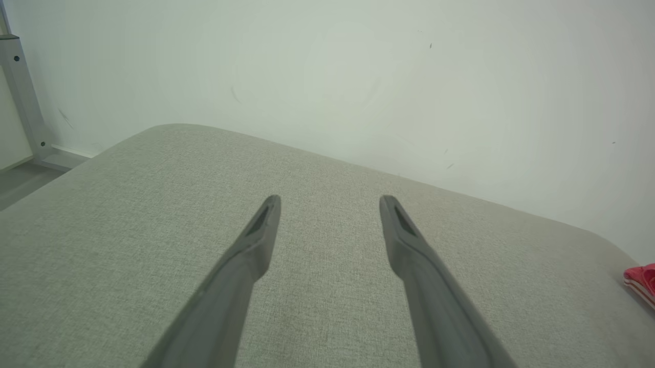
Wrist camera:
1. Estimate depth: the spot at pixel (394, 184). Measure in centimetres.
43.6
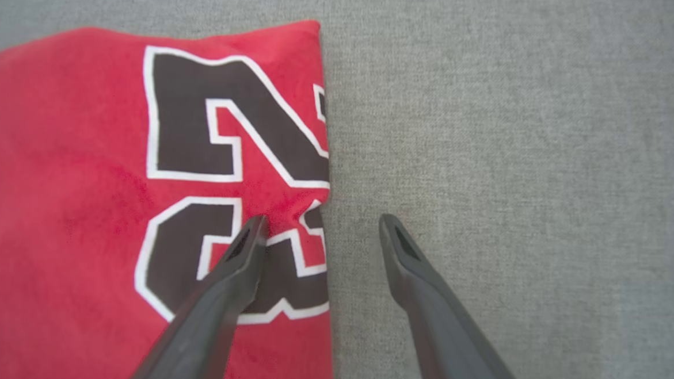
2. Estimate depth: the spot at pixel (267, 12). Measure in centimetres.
13.2
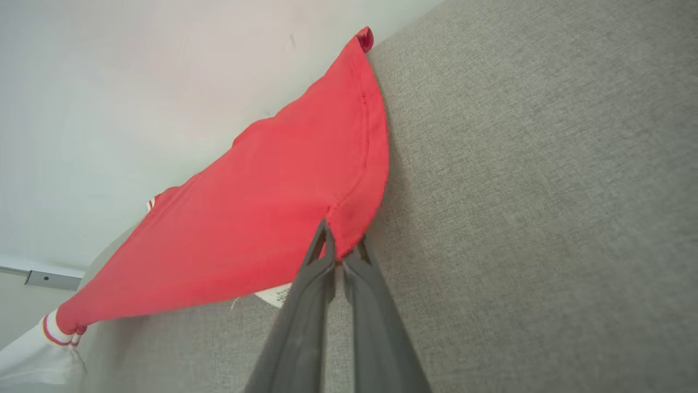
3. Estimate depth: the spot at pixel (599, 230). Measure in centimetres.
10.2
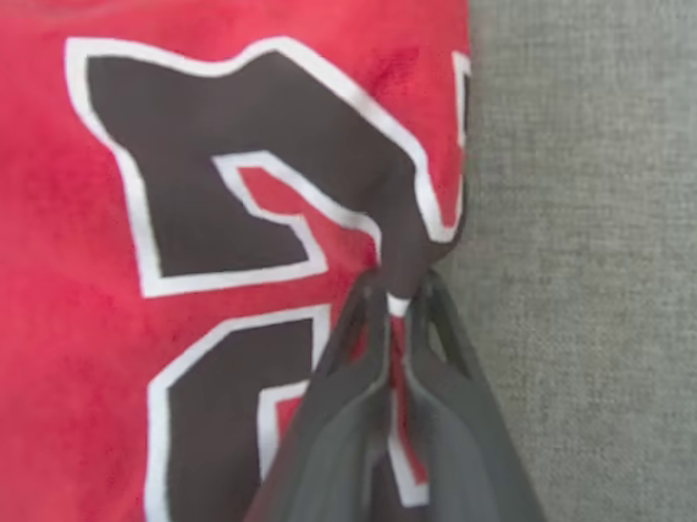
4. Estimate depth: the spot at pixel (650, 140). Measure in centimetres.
9.7
